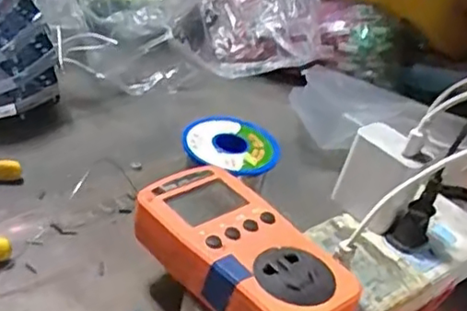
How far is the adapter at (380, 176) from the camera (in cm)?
40.7
